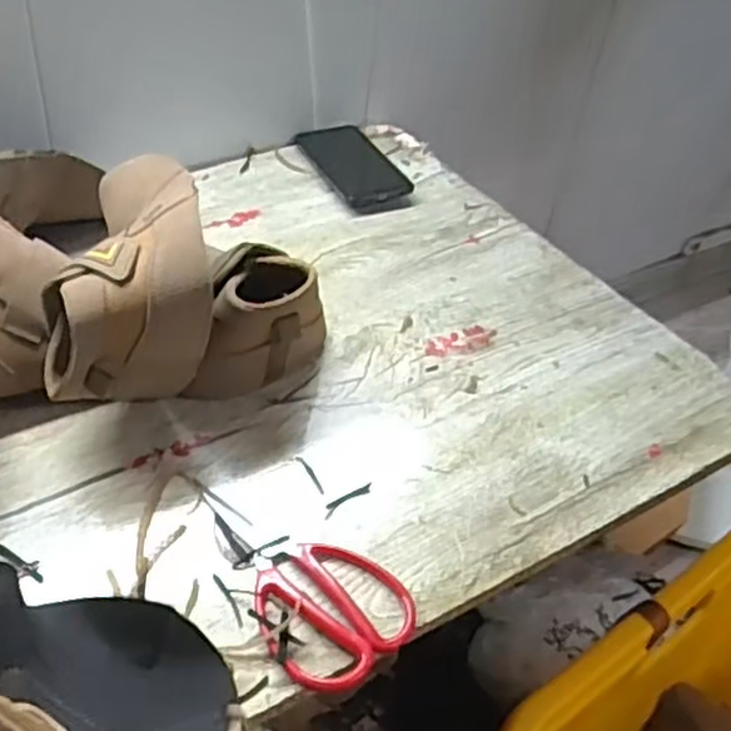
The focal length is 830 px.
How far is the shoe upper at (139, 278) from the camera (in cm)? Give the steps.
Opposite edges: (129, 159), (129, 401)
Real span across the view ~ 18.7 cm
Apparent span = 401 - 159 = 242 px
Distance from the camera = focal length * real span / apparent span = 830 * 18.7 / 242 = 64.1 cm
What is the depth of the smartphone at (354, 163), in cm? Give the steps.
Opposite edges: (294, 139), (413, 190)
Real span across the view ~ 15.1 cm
Apparent span = sqrt((413 - 294)**2 + (190 - 139)**2) = 129 px
Distance from the camera = focal length * real span / apparent span = 830 * 15.1 / 129 = 97.2 cm
